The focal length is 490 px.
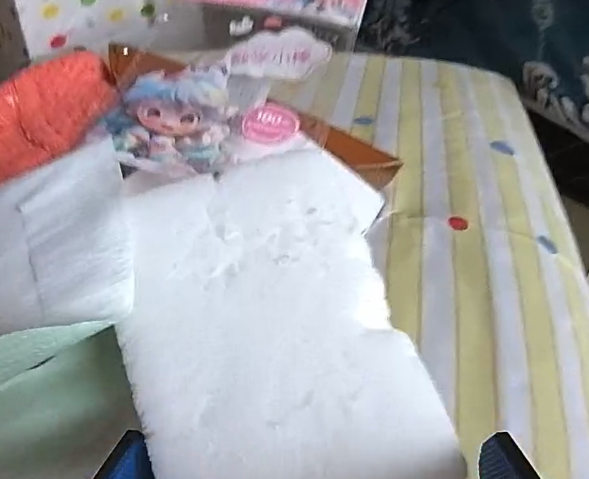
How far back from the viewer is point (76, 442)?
0.114 metres

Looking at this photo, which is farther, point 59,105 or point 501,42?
point 501,42

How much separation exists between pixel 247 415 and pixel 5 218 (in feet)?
0.298

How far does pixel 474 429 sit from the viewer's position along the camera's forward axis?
5.07 inches

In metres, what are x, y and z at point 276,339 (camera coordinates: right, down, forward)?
(-0.004, 0.022, 0.108)

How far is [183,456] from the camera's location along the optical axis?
94 millimetres

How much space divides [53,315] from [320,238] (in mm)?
68

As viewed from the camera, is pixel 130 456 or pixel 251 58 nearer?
pixel 130 456

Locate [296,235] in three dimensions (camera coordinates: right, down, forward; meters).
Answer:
(0.001, -0.001, 0.120)

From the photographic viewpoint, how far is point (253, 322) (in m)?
0.109

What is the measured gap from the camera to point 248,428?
0.098 metres

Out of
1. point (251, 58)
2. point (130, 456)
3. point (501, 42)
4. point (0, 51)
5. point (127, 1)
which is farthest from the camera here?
point (0, 51)

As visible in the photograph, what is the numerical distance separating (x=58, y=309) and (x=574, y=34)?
43.1 cm

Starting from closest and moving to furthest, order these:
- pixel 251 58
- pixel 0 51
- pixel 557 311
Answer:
pixel 557 311, pixel 251 58, pixel 0 51

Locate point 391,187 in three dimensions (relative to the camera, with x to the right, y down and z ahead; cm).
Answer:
(4.4, -2.4, 21.9)

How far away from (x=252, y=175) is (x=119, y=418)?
7.3cm

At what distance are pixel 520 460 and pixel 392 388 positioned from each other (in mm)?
33

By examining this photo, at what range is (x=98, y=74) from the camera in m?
0.190

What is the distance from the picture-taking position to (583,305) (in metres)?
0.178

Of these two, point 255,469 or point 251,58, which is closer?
point 255,469

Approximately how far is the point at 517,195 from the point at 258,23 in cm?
14.5

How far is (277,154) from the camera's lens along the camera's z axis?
5.32 inches

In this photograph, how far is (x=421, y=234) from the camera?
194 millimetres
